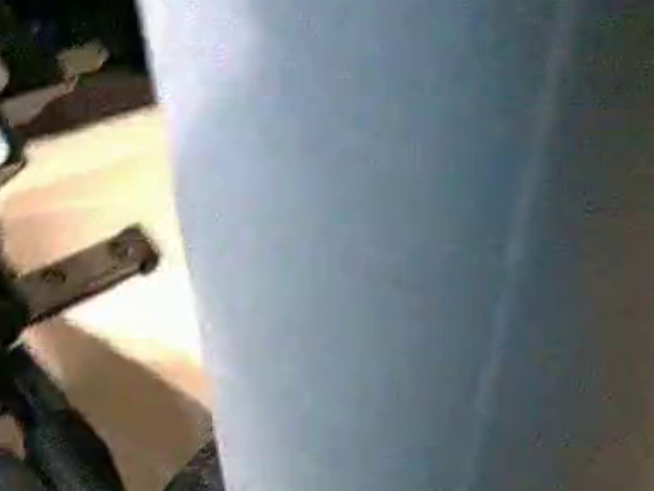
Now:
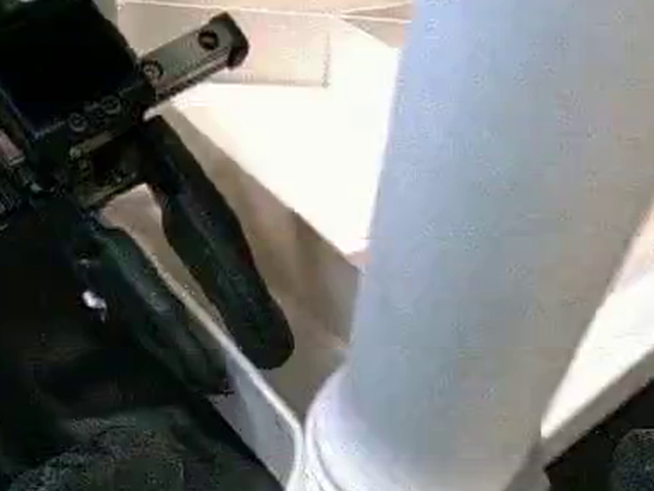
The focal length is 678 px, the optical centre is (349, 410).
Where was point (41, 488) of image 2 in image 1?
on the gripper
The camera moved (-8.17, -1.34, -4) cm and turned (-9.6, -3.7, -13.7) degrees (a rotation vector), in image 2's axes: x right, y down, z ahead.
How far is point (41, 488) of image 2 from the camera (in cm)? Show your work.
Match in image 1: it moves with the camera, so can't triangulate
Estimated depth ~ 7.6 cm
